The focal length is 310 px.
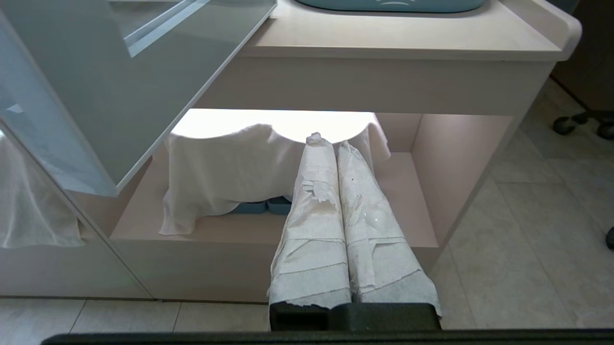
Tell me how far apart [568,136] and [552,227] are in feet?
2.212

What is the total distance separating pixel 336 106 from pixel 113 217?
2.120 feet

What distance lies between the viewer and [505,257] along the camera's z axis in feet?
3.866

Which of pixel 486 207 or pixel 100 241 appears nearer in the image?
pixel 100 241

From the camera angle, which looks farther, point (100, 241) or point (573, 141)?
point (573, 141)

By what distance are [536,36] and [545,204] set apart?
3.997 feet

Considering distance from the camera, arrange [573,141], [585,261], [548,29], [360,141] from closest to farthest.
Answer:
[548,29] → [360,141] → [585,261] → [573,141]

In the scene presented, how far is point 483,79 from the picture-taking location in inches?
16.99

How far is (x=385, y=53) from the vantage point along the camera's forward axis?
1.317 feet

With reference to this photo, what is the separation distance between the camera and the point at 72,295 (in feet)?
3.357

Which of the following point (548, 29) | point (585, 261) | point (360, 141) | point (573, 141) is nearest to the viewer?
point (548, 29)

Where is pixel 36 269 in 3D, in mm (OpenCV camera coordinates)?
(-775, 277, 883)

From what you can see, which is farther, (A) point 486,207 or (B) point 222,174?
(A) point 486,207

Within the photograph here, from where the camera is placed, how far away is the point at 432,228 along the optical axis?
79.3 centimetres

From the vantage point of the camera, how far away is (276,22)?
452mm

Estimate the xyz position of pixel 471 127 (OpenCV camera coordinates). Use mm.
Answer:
(318, -89, 607)

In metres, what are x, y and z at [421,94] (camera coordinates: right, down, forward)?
(0.164, -0.114, 0.451)

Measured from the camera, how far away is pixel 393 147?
1.000 meters

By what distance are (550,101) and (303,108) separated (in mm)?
2034

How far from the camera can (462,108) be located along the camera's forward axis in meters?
0.469

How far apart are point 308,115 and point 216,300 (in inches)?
27.80

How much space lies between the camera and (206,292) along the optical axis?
38.43 inches

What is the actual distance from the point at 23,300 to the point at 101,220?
645 millimetres
